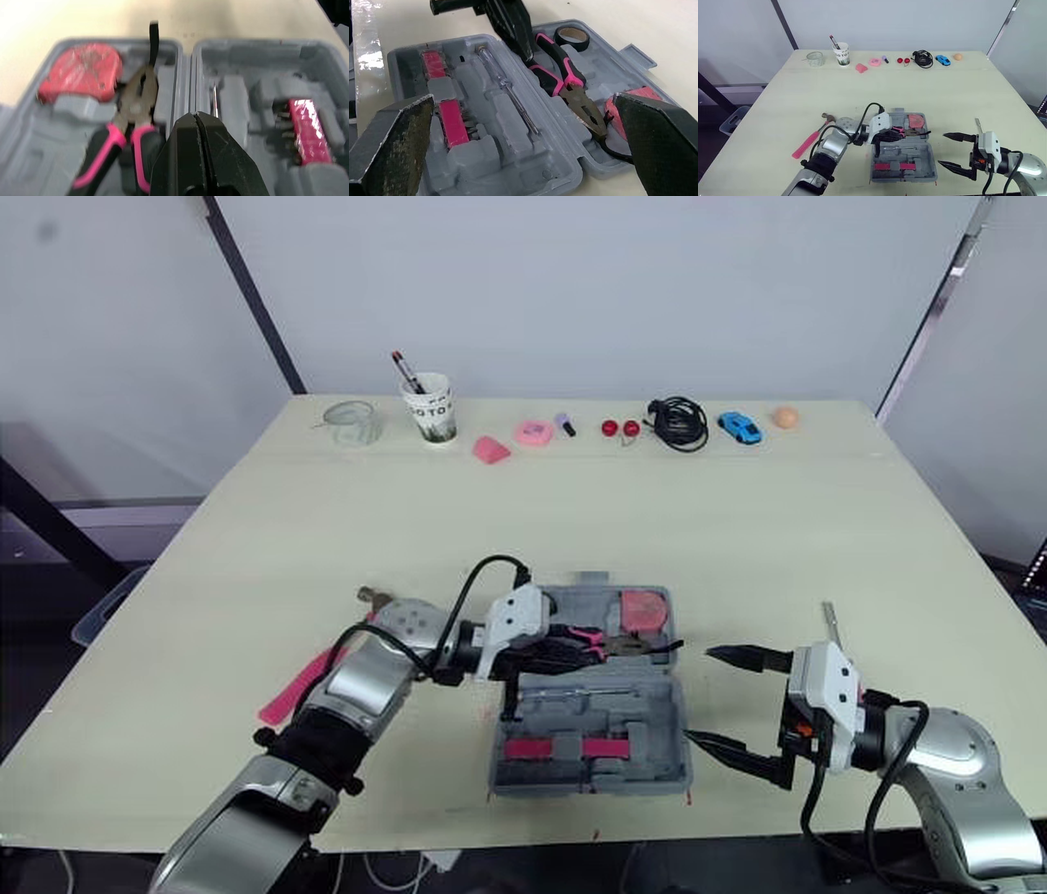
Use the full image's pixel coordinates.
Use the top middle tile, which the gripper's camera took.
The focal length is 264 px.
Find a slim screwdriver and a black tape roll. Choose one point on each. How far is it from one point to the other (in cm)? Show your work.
Slim screwdriver: pixel (506, 87), depth ≈ 25.5 cm
Black tape roll: pixel (572, 35), depth ≈ 32.3 cm
Gap across the image ≈ 10.5 cm
Depth gap = 32.3 - 25.5 = 6.8 cm
Distance = sqrt(gap across the image^2 + depth gap^2) = sqrt(10.5^2 + 6.8^2) = 12.5 cm
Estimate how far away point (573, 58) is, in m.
0.290
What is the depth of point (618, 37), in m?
0.350
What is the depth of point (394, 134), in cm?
6.8
